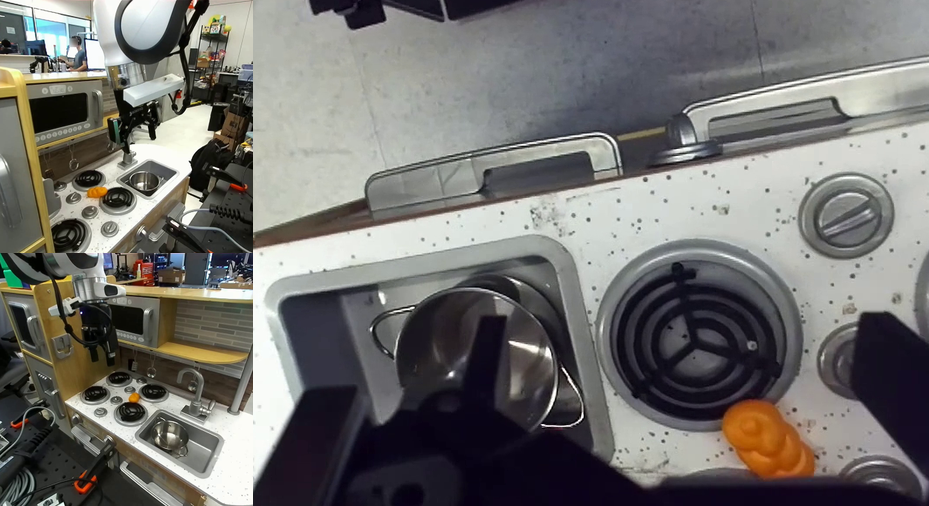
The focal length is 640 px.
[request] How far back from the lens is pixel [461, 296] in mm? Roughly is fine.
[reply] 481
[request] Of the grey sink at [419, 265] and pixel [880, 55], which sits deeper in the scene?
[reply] pixel [880, 55]
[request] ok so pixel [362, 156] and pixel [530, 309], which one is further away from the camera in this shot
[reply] pixel [362, 156]
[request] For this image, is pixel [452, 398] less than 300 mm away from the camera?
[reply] Yes.
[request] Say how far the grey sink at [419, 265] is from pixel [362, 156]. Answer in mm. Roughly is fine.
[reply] 707
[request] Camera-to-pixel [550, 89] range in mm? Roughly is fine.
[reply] 1026
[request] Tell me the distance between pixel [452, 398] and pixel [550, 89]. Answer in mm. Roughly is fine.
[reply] 959
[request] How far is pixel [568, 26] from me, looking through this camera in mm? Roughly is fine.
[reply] 999
